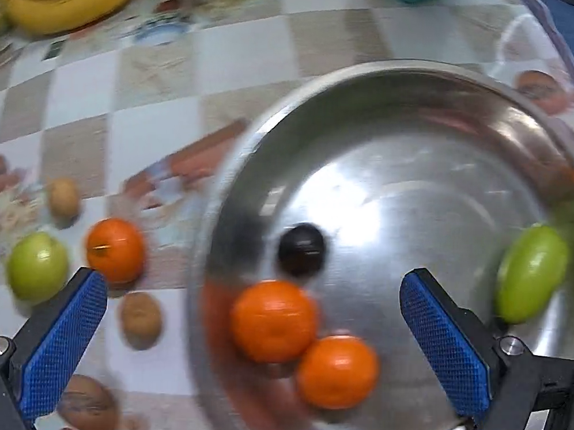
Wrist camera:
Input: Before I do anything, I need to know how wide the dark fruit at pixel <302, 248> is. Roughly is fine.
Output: 2 centimeters.
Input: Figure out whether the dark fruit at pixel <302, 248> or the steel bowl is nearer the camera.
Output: The dark fruit.
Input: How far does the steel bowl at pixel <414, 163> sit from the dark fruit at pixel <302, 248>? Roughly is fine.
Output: 9 centimeters.
